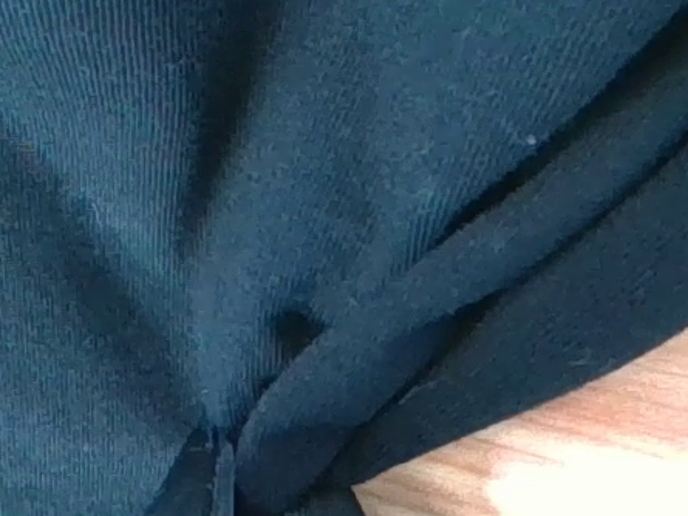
| depth at pixel (x=356, y=407) | 122 mm. |
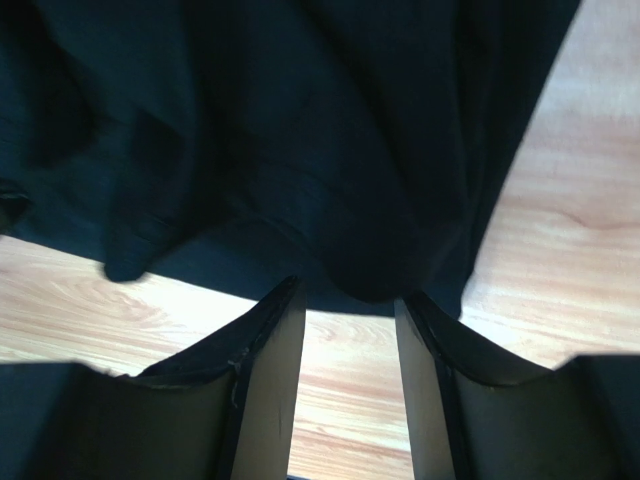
| depth at pixel (x=238, y=77) | 146 mm. |
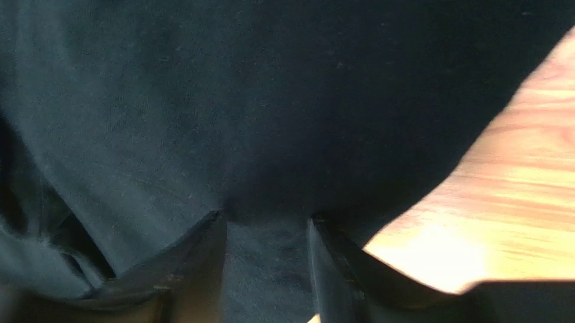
| depth at pixel (x=307, y=171) | 129 mm. |
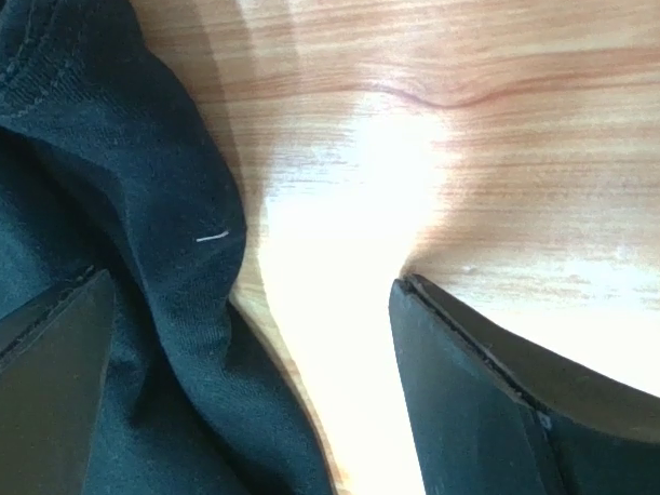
| depth at pixel (x=82, y=229) | 151 mm. |
